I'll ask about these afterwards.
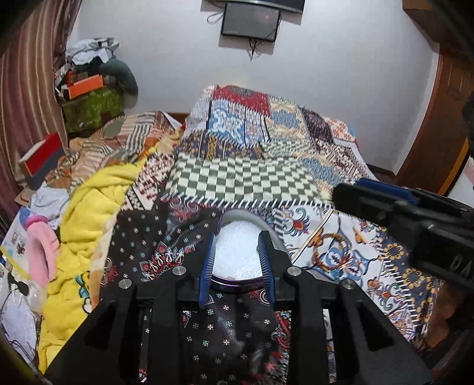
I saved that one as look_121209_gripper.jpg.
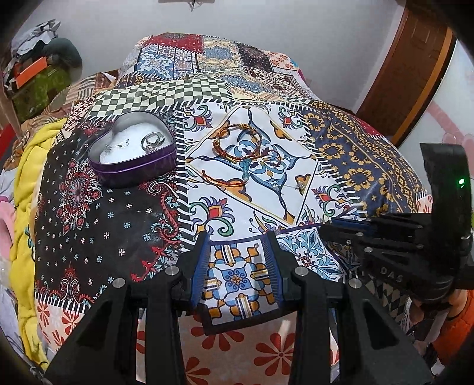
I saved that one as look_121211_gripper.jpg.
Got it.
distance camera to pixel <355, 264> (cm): 14.4
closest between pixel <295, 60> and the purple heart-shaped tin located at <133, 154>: purple heart-shaped tin located at <133, 154>
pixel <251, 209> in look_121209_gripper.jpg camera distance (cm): 26.6
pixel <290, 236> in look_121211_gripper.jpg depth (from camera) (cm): 16.4
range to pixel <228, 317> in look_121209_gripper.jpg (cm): 14.9
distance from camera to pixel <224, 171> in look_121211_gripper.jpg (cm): 20.0
